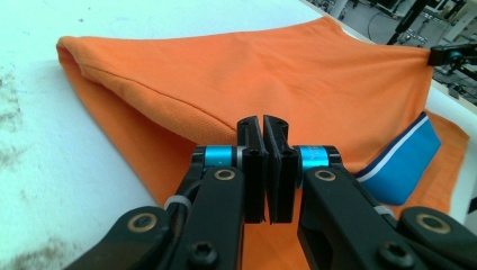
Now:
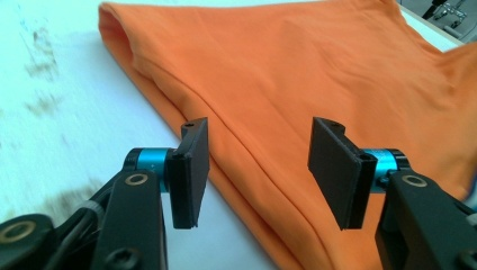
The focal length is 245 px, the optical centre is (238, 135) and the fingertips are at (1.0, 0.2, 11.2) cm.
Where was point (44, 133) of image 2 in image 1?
[1, 188]
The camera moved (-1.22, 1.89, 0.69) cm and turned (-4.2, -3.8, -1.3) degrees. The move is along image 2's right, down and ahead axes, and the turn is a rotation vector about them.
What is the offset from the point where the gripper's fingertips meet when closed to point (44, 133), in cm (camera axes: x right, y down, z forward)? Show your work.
Same point in image 1: (1, 188)
Lens distortion: small
With the camera's turn undone = (1, 188) rotated by (4.2, 3.8, 1.3) degrees = (32, 162)
Parallax in y = 162 - 133 = 29 px
Pixels from centre = 162 - 135 = 27 px
Depth = (focal length × move down - pixels from centre × move ahead) / parallax = (245 × 1.89 - 27 × 0.69) / 29 = (463.05 - 18.63) / 29 = 444.42 / 29 = 15.3 cm
Right of the camera ≈ -12.3 cm
Down from the camera ≈ -0.1 cm
From the fingertips = (right, down, depth) - fingertips = (-12.3, -0.1, 15.3) - (1.0, 0.2, 11.2) = (-13.3, -0.3, 4.1) cm
Would the fingertips close on that exact spot? no
